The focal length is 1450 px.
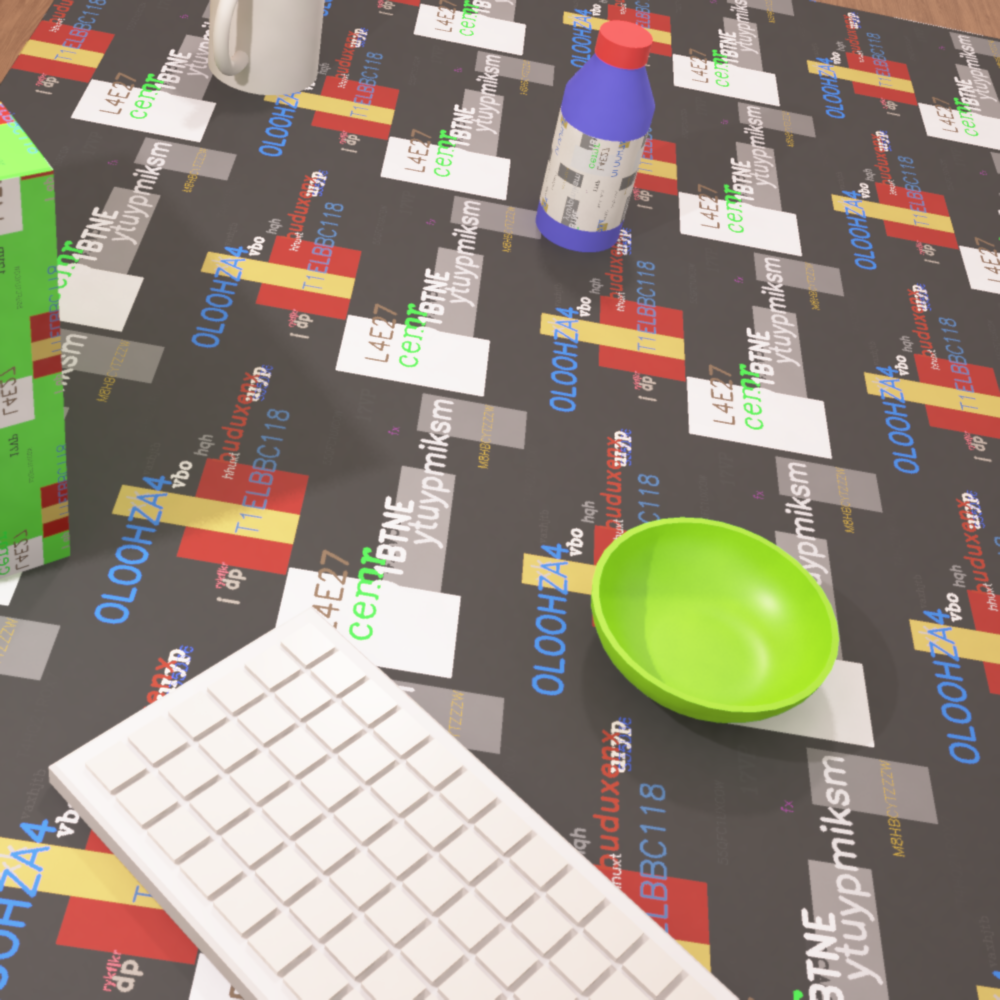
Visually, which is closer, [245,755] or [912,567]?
[245,755]

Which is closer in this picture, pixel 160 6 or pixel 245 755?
pixel 245 755

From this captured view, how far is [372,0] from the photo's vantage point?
1051 millimetres

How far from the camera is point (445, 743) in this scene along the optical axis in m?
0.583

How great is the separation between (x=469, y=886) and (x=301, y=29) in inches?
23.10

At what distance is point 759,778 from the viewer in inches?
24.24

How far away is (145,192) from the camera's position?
32.89 inches

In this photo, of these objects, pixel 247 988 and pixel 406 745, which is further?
pixel 406 745

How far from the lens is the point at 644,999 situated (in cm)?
51.6

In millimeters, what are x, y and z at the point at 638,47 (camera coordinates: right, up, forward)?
(76, 247, 792)

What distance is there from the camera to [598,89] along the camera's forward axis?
80.6cm

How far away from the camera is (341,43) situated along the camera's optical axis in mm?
998

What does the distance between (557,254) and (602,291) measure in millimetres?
40

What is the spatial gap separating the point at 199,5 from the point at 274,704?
0.609 meters

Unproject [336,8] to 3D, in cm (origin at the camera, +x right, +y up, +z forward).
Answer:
(-11.6, 34.9, 103.3)

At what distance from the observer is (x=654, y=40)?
3.560 ft

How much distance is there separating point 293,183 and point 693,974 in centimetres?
53.2

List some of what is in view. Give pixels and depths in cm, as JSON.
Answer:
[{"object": "bottle", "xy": [598, 142], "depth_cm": 81.9}]
